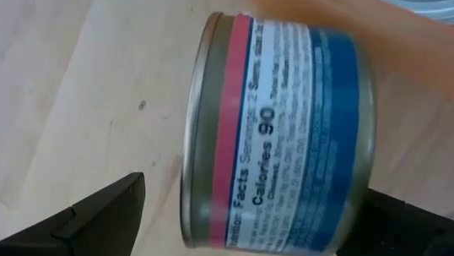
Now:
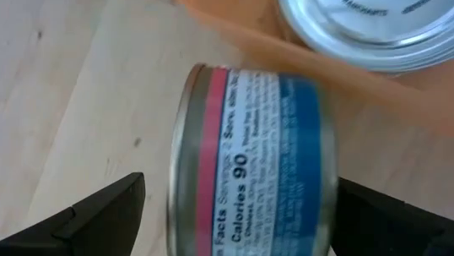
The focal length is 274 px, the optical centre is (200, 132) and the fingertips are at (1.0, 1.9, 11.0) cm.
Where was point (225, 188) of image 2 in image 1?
[249, 145]
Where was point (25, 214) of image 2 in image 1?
[24, 177]
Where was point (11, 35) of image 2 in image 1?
out of view
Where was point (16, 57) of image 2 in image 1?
[13, 9]
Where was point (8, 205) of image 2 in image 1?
[7, 168]
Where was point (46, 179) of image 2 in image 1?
[47, 141]
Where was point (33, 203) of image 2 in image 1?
[32, 166]
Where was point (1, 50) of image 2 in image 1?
out of view
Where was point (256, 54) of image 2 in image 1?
[278, 4]
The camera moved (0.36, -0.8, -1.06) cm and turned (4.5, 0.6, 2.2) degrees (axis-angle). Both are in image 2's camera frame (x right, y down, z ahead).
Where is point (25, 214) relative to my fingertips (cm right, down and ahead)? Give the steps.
Match in image 1: (24, 177)
Lens distortion: small
Corrected for the turn = (24, 177) rotated by (-4.5, -0.6, -2.2) degrees = (19, 207)
Shift in y = 207 − 214 = -7 px, too small to triangulate
Depth ≈ 18.7 cm
Right of the camera ≈ -12.1 cm
Down from the camera ≈ 5.7 cm
Offset = (right, down, depth) − fingertips = (-12.1, 5.7, 18.7) − (1.0, 1.9, 11.0) = (-13.1, 3.8, 7.7) cm
Between the fingers? no
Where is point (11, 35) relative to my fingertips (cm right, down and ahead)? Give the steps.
Match in image 1: out of view, so can't triangulate
Depth ≈ 18.5 cm
Right of the camera = (x − centre x) × depth ÷ focal length = (11 − 200) × 18.5 ÷ 274 = -12.8 cm
Down from the camera = (y − centre y) × depth ÷ focal length = (35 − 132) × 18.5 ÷ 274 = -6.5 cm
Offset = (right, down, depth) − fingertips = (-12.8, -6.5, 18.5) − (1.0, 1.9, 11.0) = (-13.8, -8.4, 7.5) cm
Between the fingers? no
